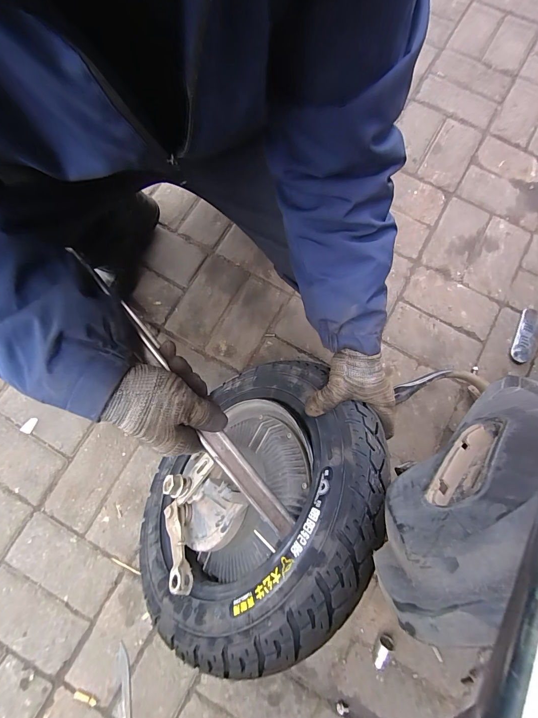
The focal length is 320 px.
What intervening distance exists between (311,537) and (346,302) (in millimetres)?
235

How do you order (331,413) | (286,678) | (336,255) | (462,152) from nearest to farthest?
(336,255) → (331,413) → (286,678) → (462,152)

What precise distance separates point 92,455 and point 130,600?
0.862 feet

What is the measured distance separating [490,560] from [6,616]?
0.775m

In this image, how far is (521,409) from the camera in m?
0.292

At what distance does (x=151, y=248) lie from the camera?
2.331 feet

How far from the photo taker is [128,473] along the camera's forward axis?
61.6cm

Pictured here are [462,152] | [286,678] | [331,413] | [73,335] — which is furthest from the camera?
[462,152]

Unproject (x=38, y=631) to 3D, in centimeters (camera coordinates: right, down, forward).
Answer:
(-39.8, 47.0, 56.4)

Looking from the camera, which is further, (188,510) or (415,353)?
(415,353)

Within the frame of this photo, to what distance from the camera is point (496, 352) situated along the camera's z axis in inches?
25.55

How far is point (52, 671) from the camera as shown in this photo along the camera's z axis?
55.6cm

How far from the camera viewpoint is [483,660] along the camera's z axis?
0.558 m

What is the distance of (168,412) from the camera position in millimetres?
271

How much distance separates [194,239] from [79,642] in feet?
2.584

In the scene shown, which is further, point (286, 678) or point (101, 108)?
point (286, 678)

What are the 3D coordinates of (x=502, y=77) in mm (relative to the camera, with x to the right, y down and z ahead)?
(594, -716, 810)

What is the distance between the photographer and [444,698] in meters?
0.543

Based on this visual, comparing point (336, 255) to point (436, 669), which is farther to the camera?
point (436, 669)

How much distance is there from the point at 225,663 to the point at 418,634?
221 millimetres

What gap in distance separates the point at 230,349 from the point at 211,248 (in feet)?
0.773

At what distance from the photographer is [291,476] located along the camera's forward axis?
1.264 feet

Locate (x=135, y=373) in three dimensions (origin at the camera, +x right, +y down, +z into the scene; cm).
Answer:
(-11.2, 1.1, 27.2)
